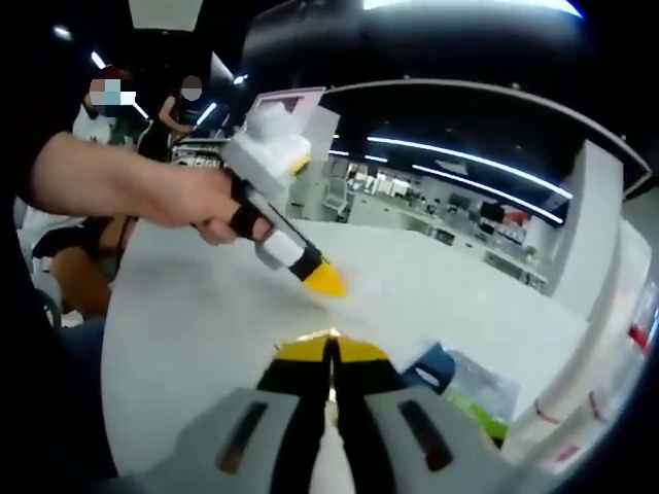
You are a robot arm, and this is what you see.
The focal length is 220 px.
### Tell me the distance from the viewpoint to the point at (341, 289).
210 mm

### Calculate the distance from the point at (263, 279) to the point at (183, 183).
144 mm

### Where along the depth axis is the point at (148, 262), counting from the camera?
190 mm

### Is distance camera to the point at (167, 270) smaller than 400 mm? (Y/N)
Y

